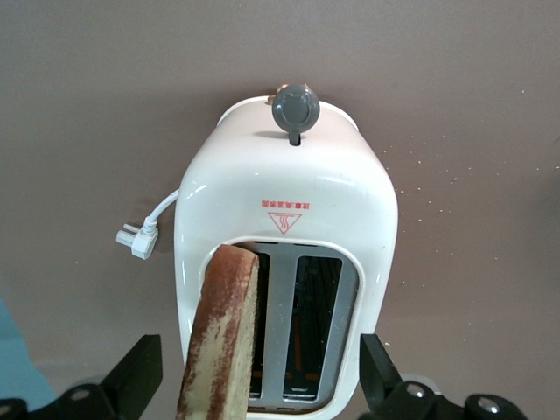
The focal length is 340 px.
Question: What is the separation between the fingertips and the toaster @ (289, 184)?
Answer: 7.8 cm

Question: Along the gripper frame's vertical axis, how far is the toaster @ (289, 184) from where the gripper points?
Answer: up by 7.6 cm

